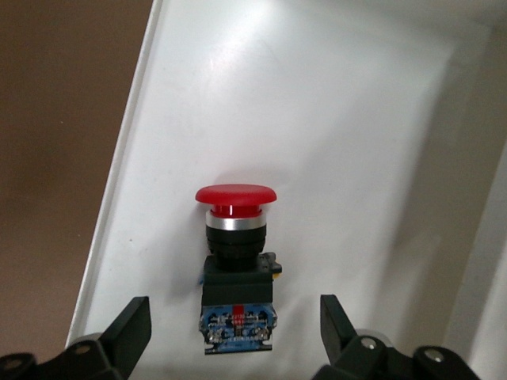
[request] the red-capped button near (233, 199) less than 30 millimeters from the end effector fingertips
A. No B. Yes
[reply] A.
